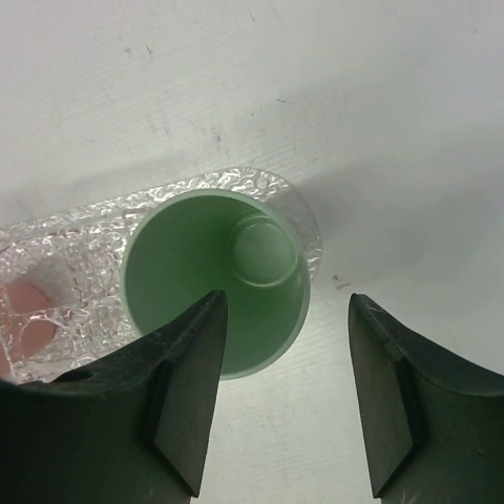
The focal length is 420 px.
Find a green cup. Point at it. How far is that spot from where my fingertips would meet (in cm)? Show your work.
Where the fingertips would meet: pixel (285, 302), depth ~ 14.9 cm
Green cup: pixel (208, 240), depth ~ 27.1 cm
Ahead = object depth - fingertip depth = 27.1 - 14.9 = 12.2 cm
Right of the fingertips ~ -5.3 cm
Down from the fingertips ~ -2.5 cm
Total distance = sqrt(ahead**2 + right**2 + down**2) = sqrt(12.2**2 + (-5.3)**2 + (-2.5)**2) = 13.5 cm
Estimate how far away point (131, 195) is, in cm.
31.6
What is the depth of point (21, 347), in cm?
29.1
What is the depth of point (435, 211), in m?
0.30
